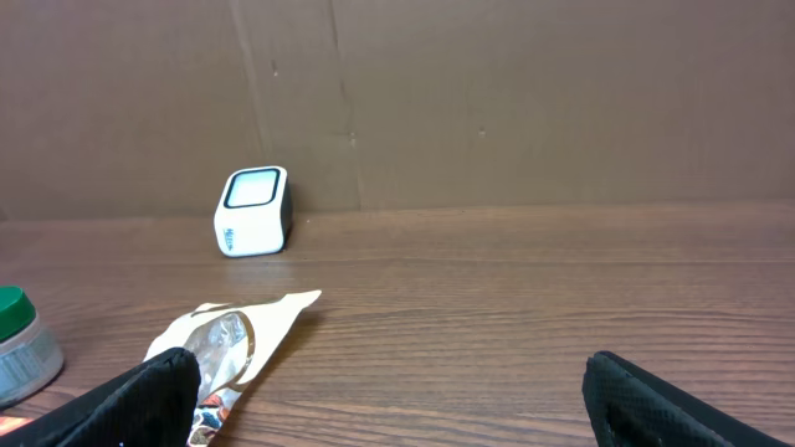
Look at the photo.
(1) Quick one: is the packet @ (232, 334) leftward of the tool tip? Reply YES or NO.
Solution: YES.
(2) State whether the jar appears left or right of the gripper.
Solution: Left.
(3) How far forward, along the gripper's axis, is the jar from the tips of the jaws?
Solution: 7.4 inches.
(4) how far till the fingertips are even with the packet
Solution: 7.6 inches.
